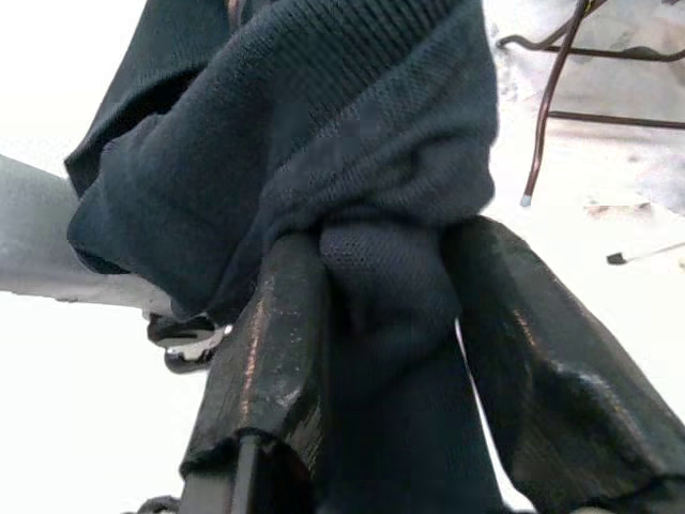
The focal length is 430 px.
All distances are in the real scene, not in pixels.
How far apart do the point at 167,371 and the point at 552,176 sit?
37.33 inches

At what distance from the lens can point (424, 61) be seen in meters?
0.066

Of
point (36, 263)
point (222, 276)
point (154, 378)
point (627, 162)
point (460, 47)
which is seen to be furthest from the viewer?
point (627, 162)

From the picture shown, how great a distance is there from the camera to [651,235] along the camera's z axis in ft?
3.216

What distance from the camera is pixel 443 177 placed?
7.4cm

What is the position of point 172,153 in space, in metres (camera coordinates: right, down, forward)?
(-0.038, -0.022, 0.096)

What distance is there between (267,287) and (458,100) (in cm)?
4.4

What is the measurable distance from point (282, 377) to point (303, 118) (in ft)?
0.149

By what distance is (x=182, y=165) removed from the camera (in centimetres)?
9.6

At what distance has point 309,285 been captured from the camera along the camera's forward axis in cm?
7.0

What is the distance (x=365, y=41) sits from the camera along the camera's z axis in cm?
6.7

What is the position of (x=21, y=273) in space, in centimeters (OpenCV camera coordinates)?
(-17.3, 1.1, 23.1)

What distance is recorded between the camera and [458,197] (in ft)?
0.257

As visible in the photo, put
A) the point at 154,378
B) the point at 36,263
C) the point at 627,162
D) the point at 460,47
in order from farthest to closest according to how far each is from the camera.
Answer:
the point at 627,162 → the point at 154,378 → the point at 36,263 → the point at 460,47

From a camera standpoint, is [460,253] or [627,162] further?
[627,162]

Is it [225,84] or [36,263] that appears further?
[36,263]

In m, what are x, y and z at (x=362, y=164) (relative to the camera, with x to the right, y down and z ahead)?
(0.003, -0.015, 0.071)

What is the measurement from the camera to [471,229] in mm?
82

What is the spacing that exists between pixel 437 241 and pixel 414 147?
0.064 feet

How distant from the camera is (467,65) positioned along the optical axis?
69 millimetres
